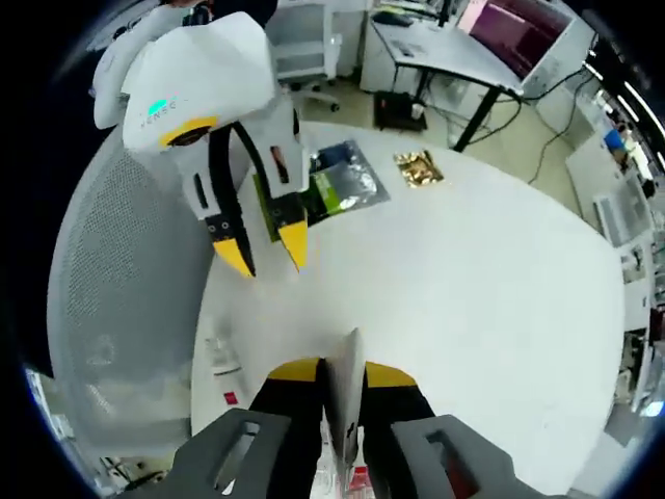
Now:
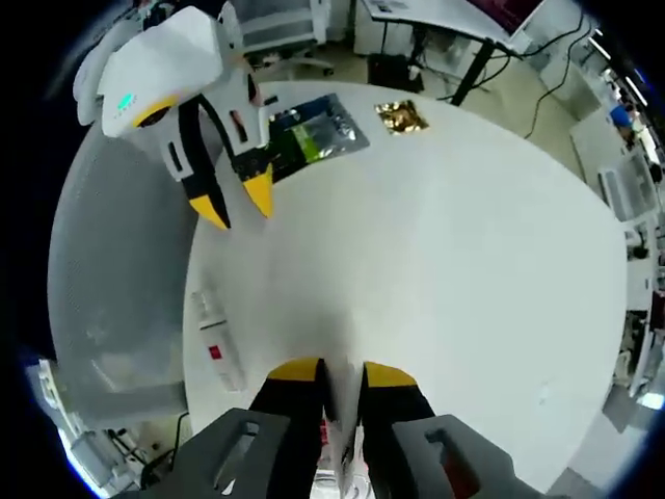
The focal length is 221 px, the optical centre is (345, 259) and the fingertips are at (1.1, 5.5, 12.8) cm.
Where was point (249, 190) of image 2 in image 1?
[284, 238]
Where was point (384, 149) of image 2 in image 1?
[403, 202]
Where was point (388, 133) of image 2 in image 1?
[406, 186]
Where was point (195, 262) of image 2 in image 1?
[210, 304]
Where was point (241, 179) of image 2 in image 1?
[275, 225]
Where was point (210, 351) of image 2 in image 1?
[225, 397]
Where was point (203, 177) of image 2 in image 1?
[230, 218]
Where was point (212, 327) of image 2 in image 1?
[227, 374]
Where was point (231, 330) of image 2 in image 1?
[247, 378]
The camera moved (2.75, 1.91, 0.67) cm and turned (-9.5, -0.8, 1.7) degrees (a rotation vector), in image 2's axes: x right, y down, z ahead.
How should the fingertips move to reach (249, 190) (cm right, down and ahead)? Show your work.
Same point in image 1: (284, 238)
Lens distortion: too large to triangulate
Depth ≈ 15.6 cm
Right of the camera ≈ -7.6 cm
Down from the camera ≈ -5.5 cm
From the fingertips = (right, down, depth) - fingertips = (-7.6, -5.5, 15.6) - (1.1, 5.5, 12.8) = (-8.7, -11.0, 2.8) cm
Between the fingers? no
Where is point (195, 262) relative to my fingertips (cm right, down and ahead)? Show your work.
Same point in image 1: (210, 304)
Lens distortion: too large to triangulate
Depth ≈ 23.2 cm
Right of the camera ≈ -19.0 cm
Down from the camera ≈ 0.3 cm
From the fingertips = (right, down, depth) - fingertips = (-19.0, 0.3, 23.2) - (1.1, 5.5, 12.8) = (-20.1, -5.2, 10.4) cm
Between the fingers? no
